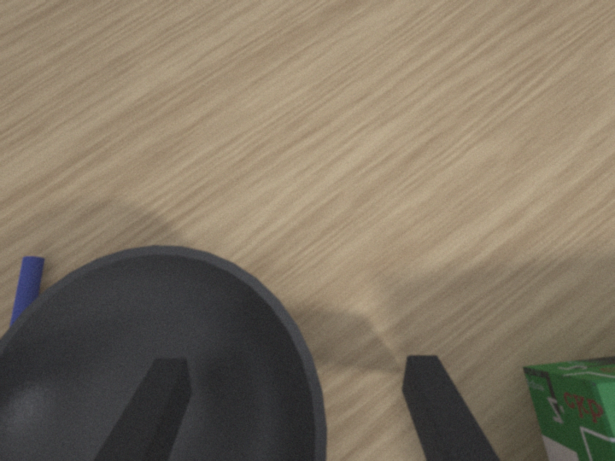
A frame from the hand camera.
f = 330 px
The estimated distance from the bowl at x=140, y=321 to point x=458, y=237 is 118 mm.
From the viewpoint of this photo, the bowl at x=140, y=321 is 117 mm away.
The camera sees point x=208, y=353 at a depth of 114 mm.
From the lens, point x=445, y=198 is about 126 mm away.
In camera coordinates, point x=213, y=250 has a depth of 129 mm.
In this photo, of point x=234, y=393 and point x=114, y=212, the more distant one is point x=114, y=212.
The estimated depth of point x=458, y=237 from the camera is 122 mm.
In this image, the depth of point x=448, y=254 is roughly 120 mm.
